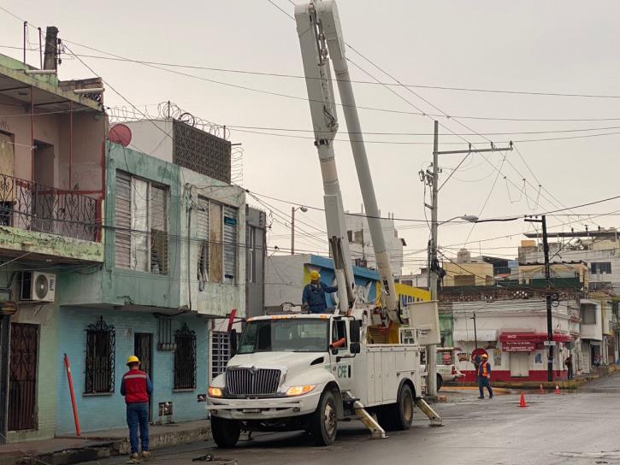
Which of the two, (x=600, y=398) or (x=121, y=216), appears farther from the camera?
(x=600, y=398)

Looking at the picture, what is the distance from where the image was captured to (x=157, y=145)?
88.0 ft

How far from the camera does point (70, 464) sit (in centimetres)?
1653

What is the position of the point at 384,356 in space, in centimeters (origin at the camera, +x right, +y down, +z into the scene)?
(166, 276, 1994)

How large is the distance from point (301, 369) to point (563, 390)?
3746cm

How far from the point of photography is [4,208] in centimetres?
1783

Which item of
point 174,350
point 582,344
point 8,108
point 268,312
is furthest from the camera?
point 582,344

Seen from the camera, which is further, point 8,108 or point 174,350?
point 174,350

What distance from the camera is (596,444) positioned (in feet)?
53.3

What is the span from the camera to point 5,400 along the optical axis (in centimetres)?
1802

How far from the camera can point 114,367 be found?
71.3ft

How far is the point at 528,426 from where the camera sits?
67.3 ft

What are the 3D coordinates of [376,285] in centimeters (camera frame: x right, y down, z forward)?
(324, 260, 4334)

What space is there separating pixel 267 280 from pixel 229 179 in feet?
26.5

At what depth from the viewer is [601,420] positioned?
22557 mm

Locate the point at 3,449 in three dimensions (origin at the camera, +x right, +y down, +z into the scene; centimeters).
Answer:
(-575, 407, 1690)

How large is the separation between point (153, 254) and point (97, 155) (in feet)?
10.6

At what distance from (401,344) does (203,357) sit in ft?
23.3

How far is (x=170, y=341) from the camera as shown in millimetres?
24263

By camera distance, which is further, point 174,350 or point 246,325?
point 174,350

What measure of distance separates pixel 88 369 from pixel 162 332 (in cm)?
349

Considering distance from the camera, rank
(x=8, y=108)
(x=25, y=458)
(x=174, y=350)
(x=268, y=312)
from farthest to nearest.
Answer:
(x=268, y=312) > (x=174, y=350) > (x=8, y=108) > (x=25, y=458)

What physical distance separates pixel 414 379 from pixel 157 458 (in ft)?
25.4
